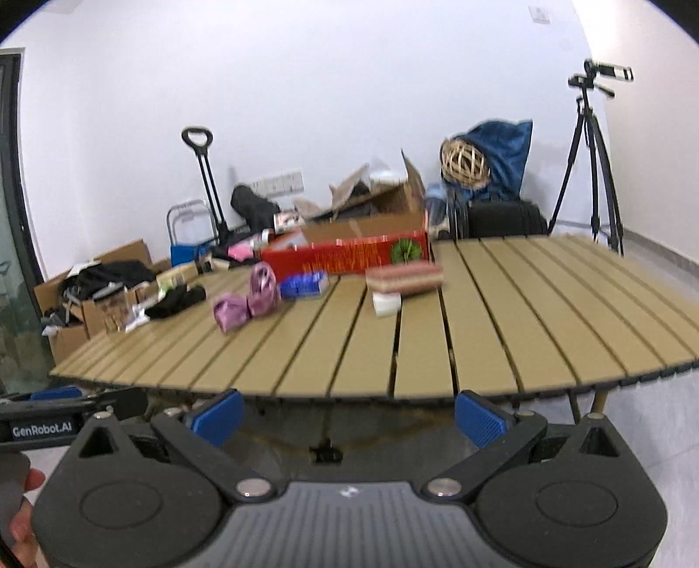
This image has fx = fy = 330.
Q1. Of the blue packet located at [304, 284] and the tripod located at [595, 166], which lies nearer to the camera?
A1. the blue packet

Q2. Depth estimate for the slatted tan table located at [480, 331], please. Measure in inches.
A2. 14.1 in

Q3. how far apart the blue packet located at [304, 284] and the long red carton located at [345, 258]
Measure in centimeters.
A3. 10.5 cm

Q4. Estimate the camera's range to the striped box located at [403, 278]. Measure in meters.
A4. 0.460 m

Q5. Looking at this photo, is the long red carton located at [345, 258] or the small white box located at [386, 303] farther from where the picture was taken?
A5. the long red carton

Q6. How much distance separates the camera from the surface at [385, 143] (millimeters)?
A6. 1198 mm

